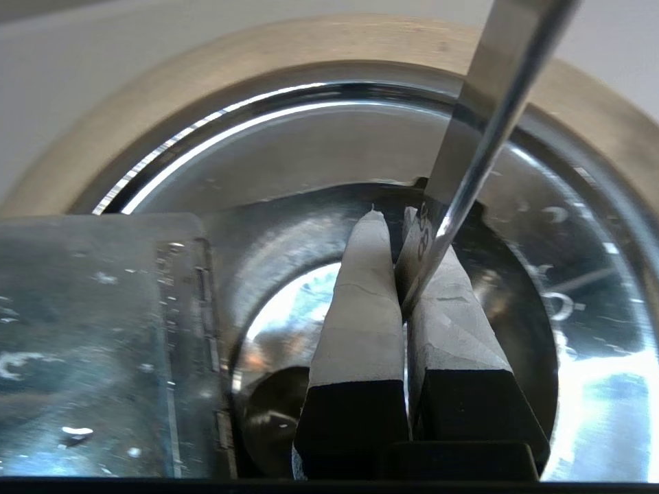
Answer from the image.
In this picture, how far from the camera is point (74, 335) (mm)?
145 mm
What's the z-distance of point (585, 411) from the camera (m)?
0.141 m
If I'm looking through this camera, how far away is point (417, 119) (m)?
0.187 m
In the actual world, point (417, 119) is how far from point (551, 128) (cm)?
5.5 cm
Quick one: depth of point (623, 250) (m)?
0.156 m
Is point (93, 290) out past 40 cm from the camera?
No
